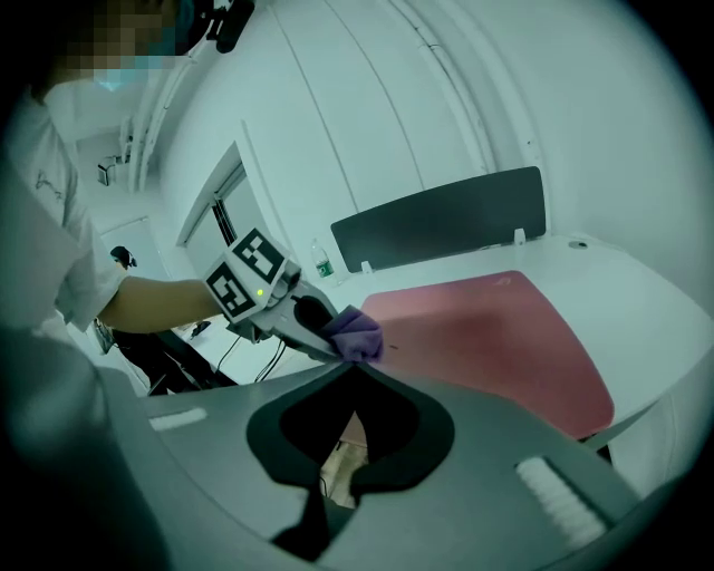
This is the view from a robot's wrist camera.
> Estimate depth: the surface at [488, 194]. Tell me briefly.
Roughly 42.6 centimeters.
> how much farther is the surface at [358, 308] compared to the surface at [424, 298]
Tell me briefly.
Around 8.3 centimeters, I think.
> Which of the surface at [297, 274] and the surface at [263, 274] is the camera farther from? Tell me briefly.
The surface at [297, 274] sits farther back.
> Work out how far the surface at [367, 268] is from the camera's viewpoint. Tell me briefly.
Roughly 71.7 centimeters from the viewpoint.
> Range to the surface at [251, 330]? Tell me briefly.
Somewhere near 17.7 centimeters.
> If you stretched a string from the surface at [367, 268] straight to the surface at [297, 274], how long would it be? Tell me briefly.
It's about 52.6 centimeters.
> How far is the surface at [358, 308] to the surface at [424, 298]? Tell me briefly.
About 19.1 centimeters apart.
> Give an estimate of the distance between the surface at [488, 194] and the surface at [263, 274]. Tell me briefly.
Approximately 64.3 centimeters.
